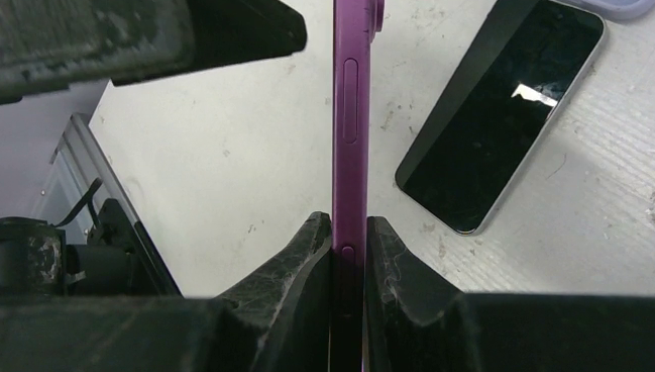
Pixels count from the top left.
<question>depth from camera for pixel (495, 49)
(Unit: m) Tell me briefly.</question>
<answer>It's 0.262 metres away.</answer>
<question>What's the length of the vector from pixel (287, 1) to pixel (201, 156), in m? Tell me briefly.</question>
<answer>Approximately 0.175 metres.</answer>
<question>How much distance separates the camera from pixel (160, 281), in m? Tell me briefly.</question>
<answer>The camera is 0.459 metres from pixel (160, 281).</answer>
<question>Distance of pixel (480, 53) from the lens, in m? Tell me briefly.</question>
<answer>0.268 metres, roughly.</answer>
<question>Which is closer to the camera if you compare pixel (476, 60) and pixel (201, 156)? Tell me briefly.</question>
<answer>Pixel (476, 60) is nearer.</answer>
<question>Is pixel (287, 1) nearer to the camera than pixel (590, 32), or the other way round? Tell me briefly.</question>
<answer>Pixel (590, 32) is closest.</answer>
